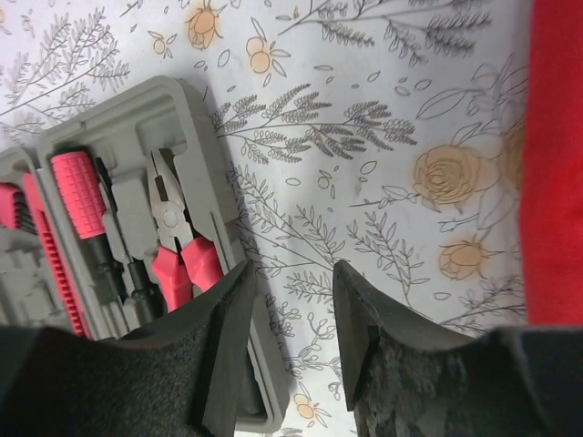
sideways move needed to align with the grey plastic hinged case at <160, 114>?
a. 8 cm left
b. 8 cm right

a

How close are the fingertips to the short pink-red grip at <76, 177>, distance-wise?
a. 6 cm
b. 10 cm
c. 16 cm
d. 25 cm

c

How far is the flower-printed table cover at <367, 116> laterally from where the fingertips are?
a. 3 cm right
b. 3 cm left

a

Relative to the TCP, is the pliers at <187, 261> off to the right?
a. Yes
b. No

b

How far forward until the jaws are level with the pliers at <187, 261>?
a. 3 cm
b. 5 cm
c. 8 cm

a

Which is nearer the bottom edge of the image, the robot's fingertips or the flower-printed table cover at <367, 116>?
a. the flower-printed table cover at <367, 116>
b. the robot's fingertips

b

